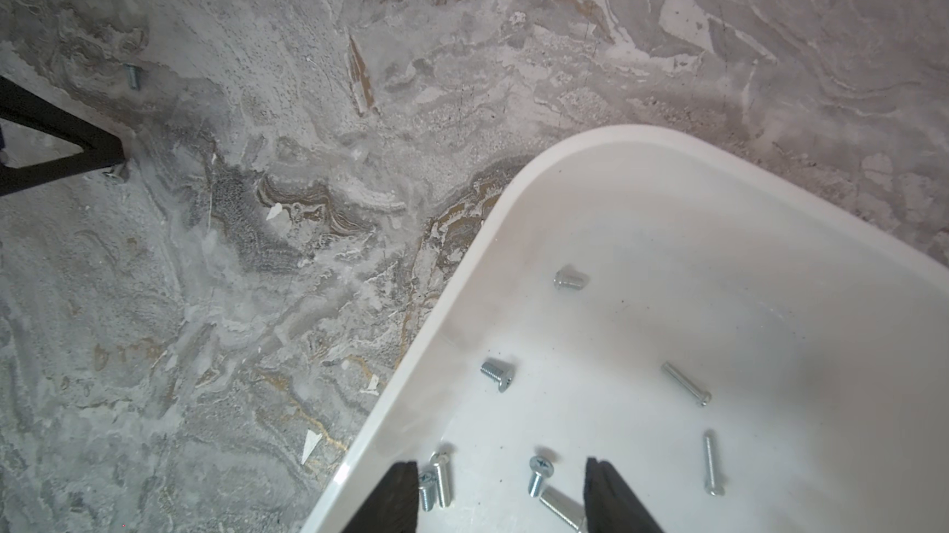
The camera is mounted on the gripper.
**How far does the hand need to go straight ahead to be even with the screw at (713, 486)?
Options: 5 cm | 3 cm | 7 cm | 10 cm**
5 cm

**wrist view, fingers at the screw at (713, 486), up or down?
Options: down | up**
down

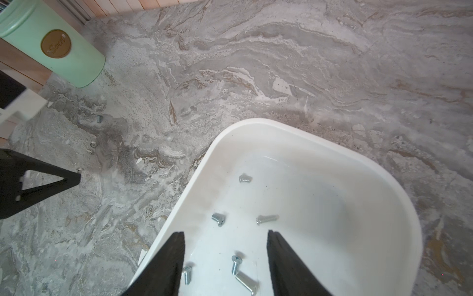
**How far does the hand need to go straight ahead to be even with the screw at (237, 260)?
Options: 3 cm | 5 cm**
5 cm

**wrist view, fingers at the screw at (237, 260), up or down?
Options: up | down**
down

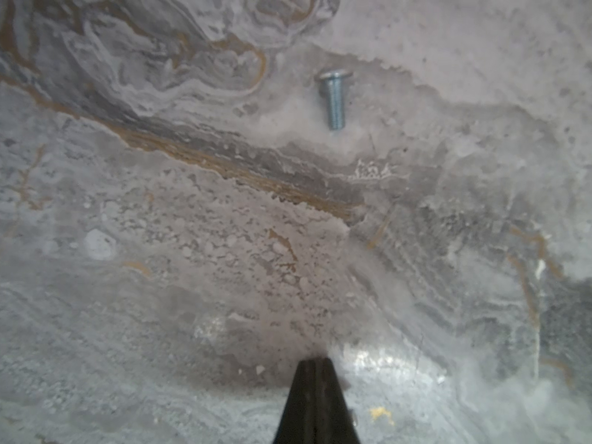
**How far does the hand need to go straight ahead to be even with the screw at (332, 77)?
Options: 4 cm | 2 cm**
2 cm

**wrist view, fingers at the screw at (332, 77), up or down?
Options: up | down**
up

